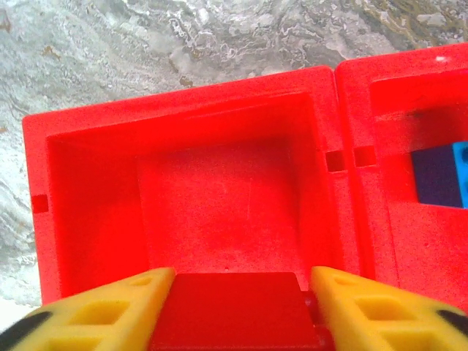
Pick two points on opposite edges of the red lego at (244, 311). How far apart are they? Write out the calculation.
True span ≈ 4.0 cm
Edge pixels: (161, 311), (308, 311)
Span in the image = 308 − 161 = 147 px
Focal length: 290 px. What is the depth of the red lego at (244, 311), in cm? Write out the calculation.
Distance = focal length × true span / span in the image = 290 × 4.0 / 147 = 7.9 cm
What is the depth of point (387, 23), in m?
0.18
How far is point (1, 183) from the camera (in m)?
0.19
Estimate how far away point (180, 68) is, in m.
0.19
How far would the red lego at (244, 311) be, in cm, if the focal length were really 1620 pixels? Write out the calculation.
Distance = focal length × true span / span in the image = 1620 × 4.0 / 147 = 44.1 cm
